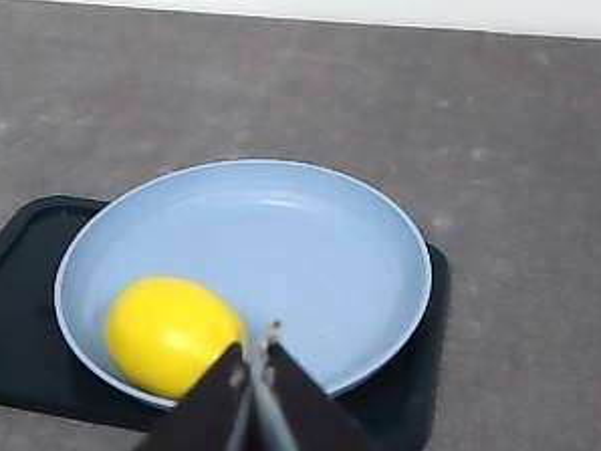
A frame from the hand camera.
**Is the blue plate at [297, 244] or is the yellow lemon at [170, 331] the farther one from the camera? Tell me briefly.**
I'd go with the blue plate.

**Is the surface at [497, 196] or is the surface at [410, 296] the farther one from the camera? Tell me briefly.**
I'd go with the surface at [497, 196].

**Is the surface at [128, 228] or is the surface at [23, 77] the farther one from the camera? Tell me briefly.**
I'd go with the surface at [23, 77].

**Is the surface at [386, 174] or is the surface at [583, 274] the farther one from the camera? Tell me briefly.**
I'd go with the surface at [386, 174].

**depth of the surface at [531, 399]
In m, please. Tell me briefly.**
0.450 m.

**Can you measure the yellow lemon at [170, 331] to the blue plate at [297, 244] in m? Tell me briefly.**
approx 0.130 m

